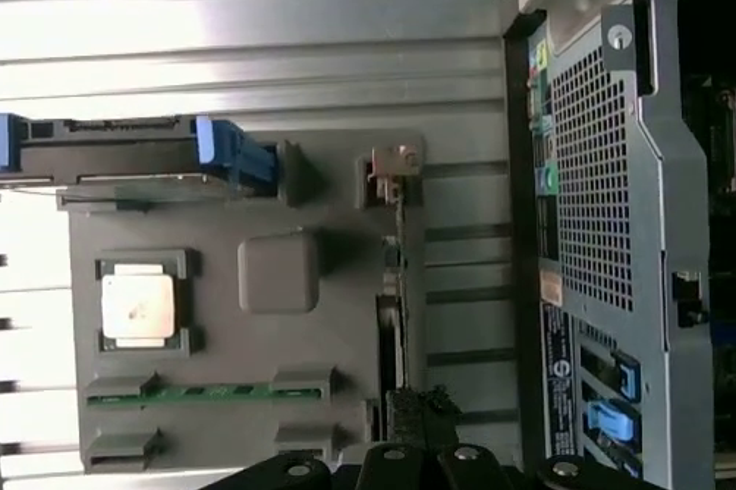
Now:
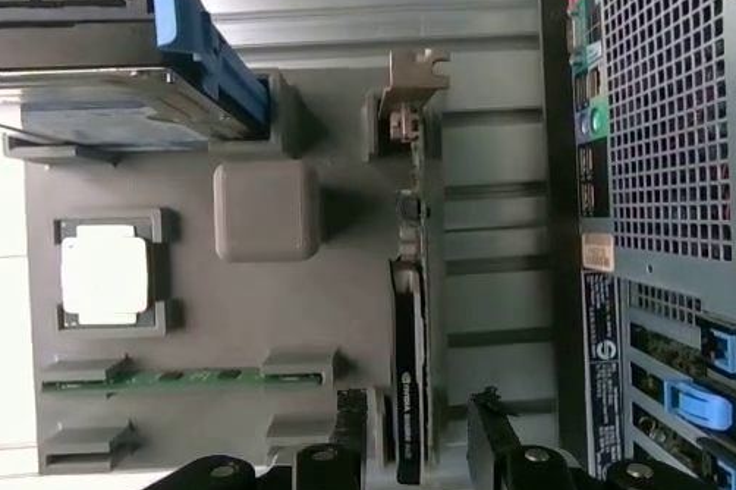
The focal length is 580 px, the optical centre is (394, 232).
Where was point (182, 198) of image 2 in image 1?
[203, 241]
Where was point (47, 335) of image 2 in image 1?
[89, 356]
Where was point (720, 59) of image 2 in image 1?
[624, 158]
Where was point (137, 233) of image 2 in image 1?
[165, 271]
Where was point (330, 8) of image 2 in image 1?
[327, 76]
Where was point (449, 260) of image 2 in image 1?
[429, 291]
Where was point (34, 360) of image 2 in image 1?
[77, 376]
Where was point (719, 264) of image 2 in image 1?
[625, 313]
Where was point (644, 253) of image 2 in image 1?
[581, 295]
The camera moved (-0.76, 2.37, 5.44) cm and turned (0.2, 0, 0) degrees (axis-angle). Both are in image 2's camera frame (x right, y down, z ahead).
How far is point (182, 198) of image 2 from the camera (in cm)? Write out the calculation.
Same point in image 1: (203, 241)
Lens distortion: small
Corrected for the turn = (203, 241) rotated by (-0.2, 0, 0) degrees = (203, 243)
Disparity in y = 243 - 198 = 45 px
Pixels from centre = 243 - 232 = 11 px
Depth = (focal length * move down - pixels from centre * move ahead) / disparity = (580 * 2.37 - 11 * 5.44) / 45 = (1374.6 - 59.84) / 45 = 1314.76 / 45 = 29.2 cm
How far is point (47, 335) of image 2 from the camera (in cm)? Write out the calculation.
Same point in image 1: (89, 356)
Lens distortion: small
Corrected for the turn = (89, 356) rotated by (-0.2, 0, 0) degrees = (89, 358)
Disparity in x = 89 - 47 = 42 px
Pixels from centre = 89 - 394 = -305 px
Depth = (focal length * move right - pixels from centre * move ahead) / disparity = (580 * (-0.76) - (-305) * 5.44) / 42 = (-440.8 - (-1659.2)) / 42 = 1218.4 / 42 = 29.0 cm
